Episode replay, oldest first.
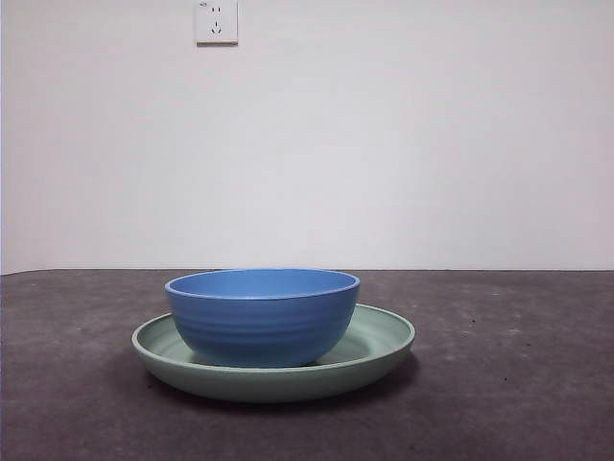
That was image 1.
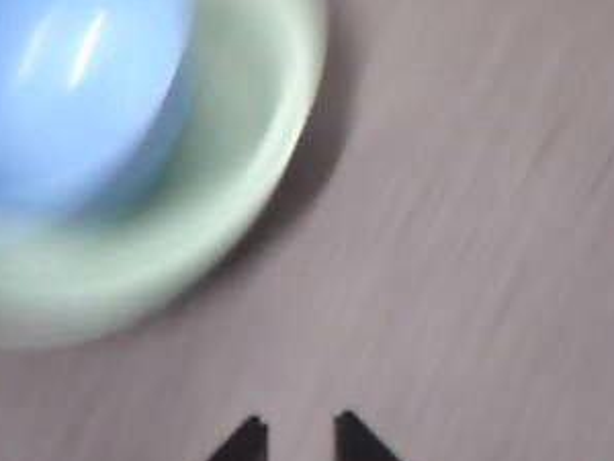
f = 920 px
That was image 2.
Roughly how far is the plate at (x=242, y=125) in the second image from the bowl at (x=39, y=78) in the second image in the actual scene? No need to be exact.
approx. 10 cm
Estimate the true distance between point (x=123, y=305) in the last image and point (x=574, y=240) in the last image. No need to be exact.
approx. 18 cm
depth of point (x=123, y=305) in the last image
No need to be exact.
approx. 38 cm
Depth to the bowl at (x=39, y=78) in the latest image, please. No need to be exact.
approx. 42 cm
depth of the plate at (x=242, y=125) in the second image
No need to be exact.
approx. 40 cm
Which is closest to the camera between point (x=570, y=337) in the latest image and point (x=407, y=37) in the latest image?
point (x=570, y=337) in the latest image
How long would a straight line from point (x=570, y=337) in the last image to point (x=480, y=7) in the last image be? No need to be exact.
approx. 16 cm
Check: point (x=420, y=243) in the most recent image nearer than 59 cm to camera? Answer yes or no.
yes
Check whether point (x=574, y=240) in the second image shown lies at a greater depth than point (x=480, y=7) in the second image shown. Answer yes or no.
no
